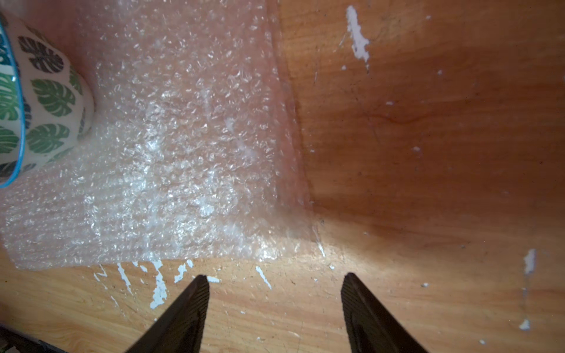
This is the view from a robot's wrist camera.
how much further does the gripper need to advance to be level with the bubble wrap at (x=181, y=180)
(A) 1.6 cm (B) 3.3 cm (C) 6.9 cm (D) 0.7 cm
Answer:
(C)
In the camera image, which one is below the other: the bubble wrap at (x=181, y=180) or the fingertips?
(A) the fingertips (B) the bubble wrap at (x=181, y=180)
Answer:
(A)
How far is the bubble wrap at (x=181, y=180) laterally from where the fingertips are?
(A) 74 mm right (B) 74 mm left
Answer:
(B)
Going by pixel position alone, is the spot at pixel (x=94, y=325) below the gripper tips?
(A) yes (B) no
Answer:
(A)
